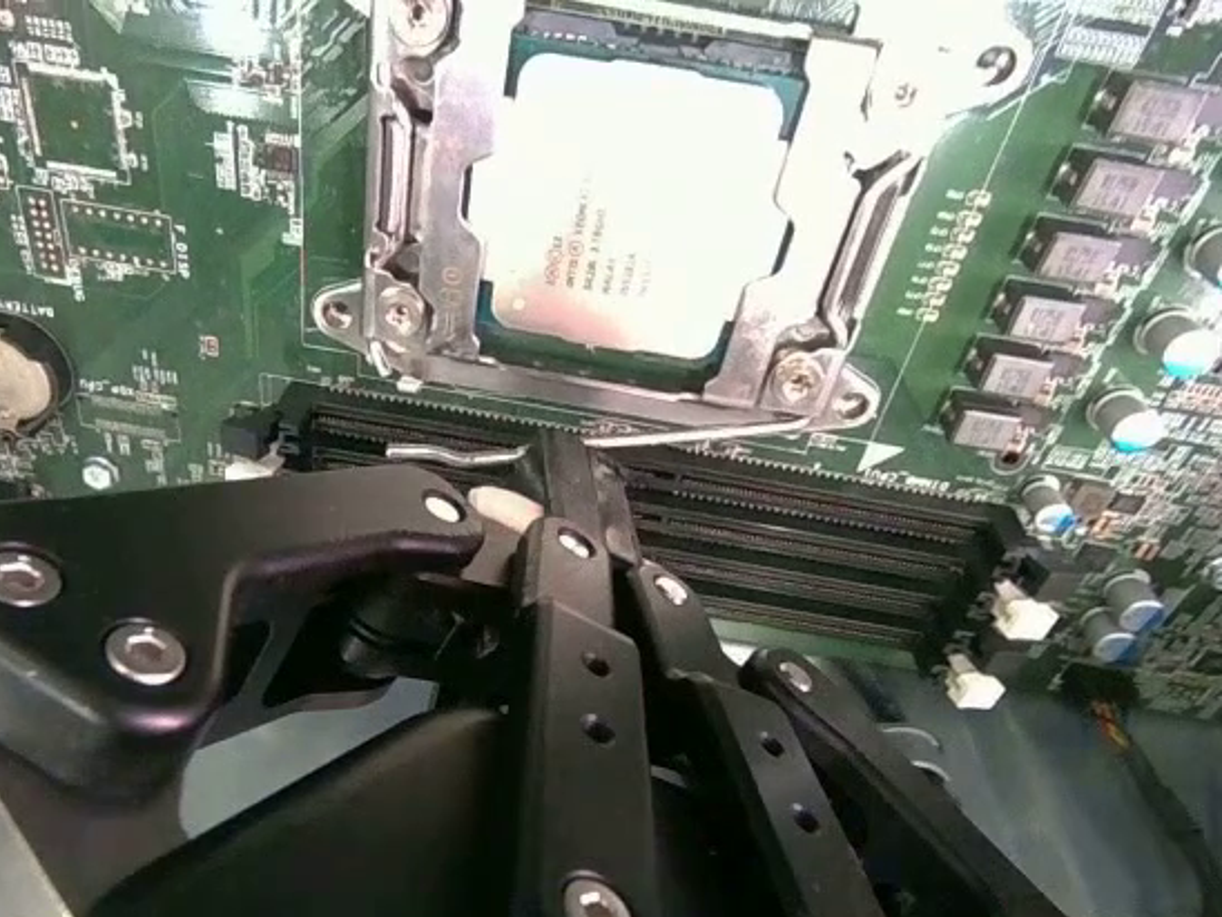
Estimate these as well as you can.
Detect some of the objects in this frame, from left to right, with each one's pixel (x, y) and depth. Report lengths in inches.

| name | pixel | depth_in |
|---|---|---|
| metal CPU socket bracket | [879, 97] | 5.0 |
| cylindrical capacitor | [1044, 505] | 6.3 |
| cylindrical capacitor | [1107, 639] | 7.0 |
| cylindrical capacitor | [1122, 416] | 5.9 |
| cylindrical capacitor | [1131, 599] | 6.8 |
| cylindrical capacitor | [1185, 346] | 5.5 |
| cylindrical capacitor | [1205, 253] | 5.4 |

